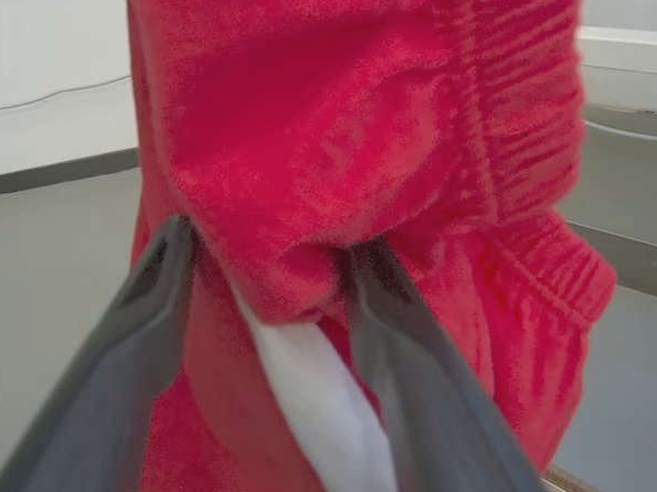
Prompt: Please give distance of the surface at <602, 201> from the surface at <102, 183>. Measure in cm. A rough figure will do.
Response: roughly 88 cm

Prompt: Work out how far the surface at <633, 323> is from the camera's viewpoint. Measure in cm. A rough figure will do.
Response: roughly 68 cm

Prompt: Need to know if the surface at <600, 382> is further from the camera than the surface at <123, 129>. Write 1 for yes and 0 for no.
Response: 0

